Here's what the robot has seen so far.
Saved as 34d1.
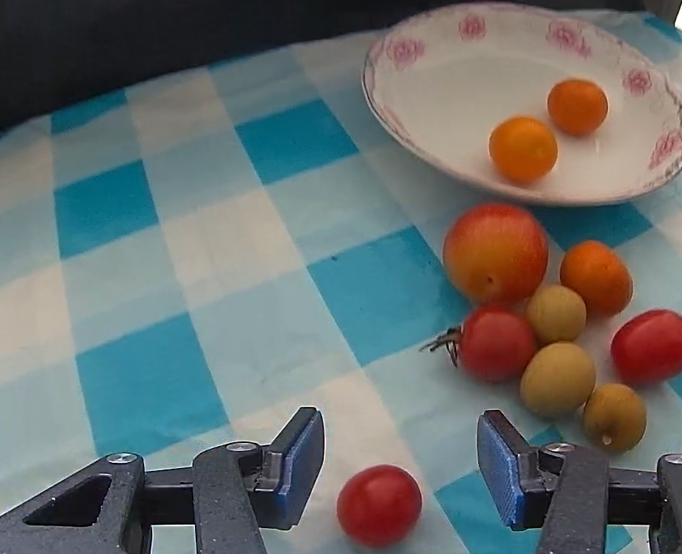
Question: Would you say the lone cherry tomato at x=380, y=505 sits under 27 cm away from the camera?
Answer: yep

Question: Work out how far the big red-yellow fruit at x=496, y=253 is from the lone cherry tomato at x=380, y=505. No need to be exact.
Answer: 10 cm

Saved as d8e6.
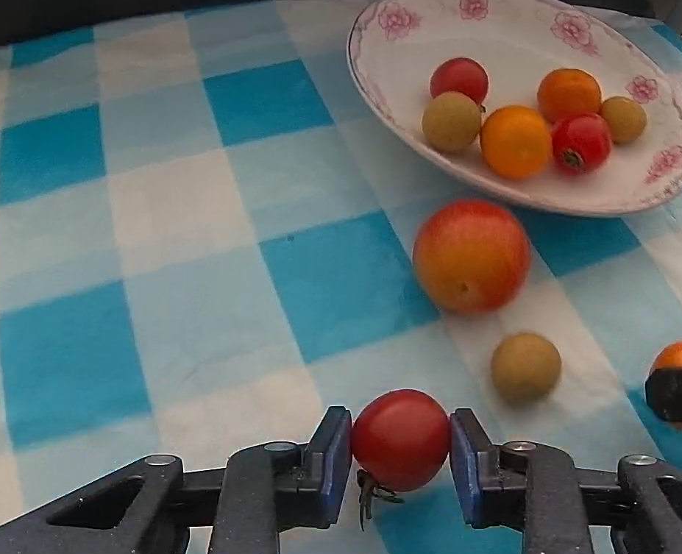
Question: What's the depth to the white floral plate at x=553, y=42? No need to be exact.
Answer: 29 cm

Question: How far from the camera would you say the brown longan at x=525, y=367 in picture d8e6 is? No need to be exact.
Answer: 18 cm

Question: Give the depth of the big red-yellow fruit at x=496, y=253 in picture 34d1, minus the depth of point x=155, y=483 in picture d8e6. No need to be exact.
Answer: 11 cm

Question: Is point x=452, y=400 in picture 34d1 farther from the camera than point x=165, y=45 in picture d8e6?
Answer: nope

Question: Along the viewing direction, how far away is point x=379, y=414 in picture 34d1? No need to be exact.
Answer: 20 cm

